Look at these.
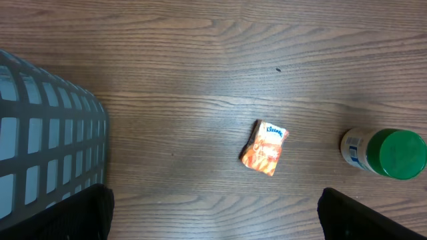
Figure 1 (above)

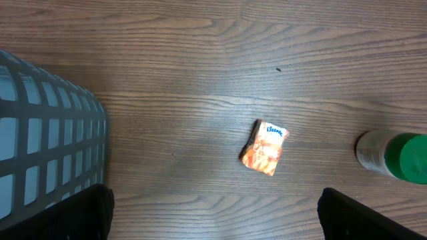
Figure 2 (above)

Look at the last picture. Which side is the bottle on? Right.
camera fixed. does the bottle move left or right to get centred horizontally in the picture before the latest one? Left.
